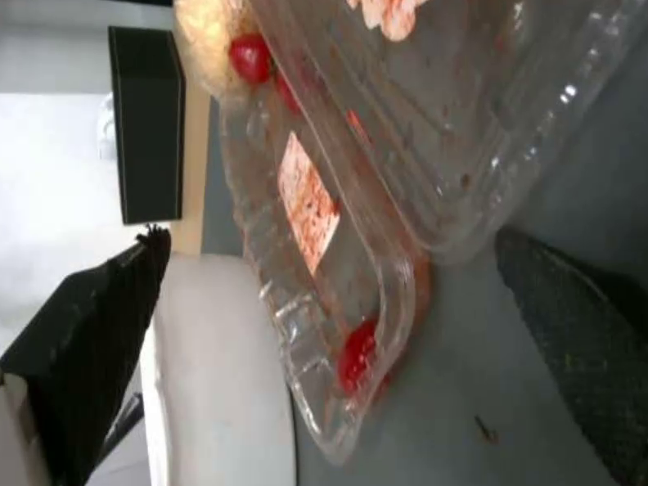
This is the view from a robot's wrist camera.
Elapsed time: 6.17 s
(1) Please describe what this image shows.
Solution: The image shows a close view, between two dark gripper fingers, of an open transparent plastic container with red stains and a few red items inside, resting on a dark grey surface.
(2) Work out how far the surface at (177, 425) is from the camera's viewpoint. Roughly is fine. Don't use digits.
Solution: Twenty-two centimetres.
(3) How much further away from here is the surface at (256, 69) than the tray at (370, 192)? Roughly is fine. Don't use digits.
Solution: Eight centimetres.
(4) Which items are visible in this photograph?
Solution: Clear plastic containers, small red items, stained pale pieces, a black box, a rounded white object and dark gripper fingers are visible on or around a grey surface.
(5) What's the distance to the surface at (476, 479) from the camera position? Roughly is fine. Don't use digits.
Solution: Fifteen centimetres.
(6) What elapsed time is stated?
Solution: 6.17 s
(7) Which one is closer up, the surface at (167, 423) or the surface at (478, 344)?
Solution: The surface at (478, 344).
